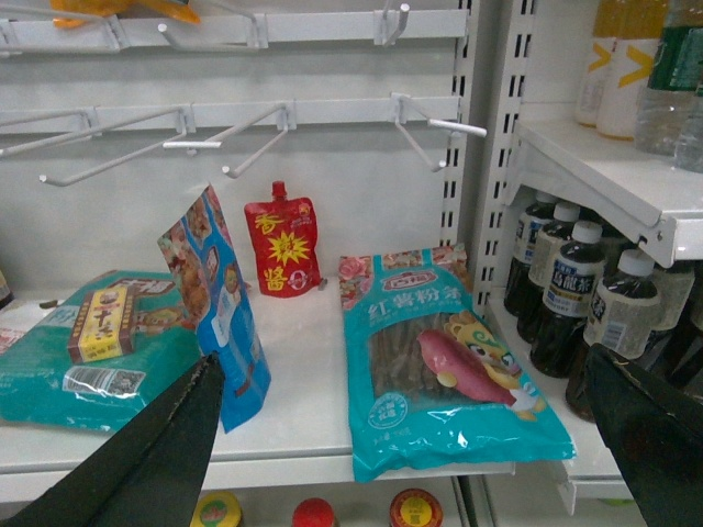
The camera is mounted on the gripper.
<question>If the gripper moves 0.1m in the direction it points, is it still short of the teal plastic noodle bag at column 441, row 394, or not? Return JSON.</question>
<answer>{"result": true}</answer>
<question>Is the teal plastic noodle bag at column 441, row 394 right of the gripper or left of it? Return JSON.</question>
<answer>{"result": "right"}</answer>
